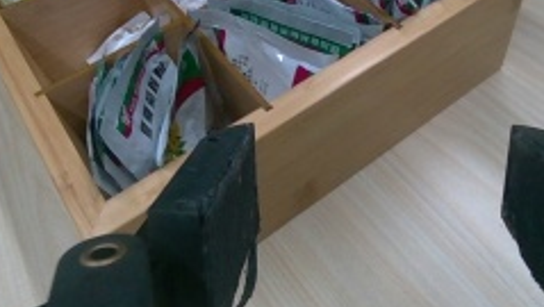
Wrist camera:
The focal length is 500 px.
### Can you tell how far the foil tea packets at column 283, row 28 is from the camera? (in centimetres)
About 22.4 cm.

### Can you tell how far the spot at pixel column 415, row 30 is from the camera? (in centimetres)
About 20.8 cm.

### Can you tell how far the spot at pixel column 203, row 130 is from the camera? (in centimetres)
About 23.5 cm.

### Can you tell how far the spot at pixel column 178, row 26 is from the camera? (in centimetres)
About 23.4 cm.

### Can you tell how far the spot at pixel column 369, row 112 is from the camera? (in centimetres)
About 22.5 cm.

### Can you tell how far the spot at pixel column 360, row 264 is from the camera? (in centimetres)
About 23.1 cm.

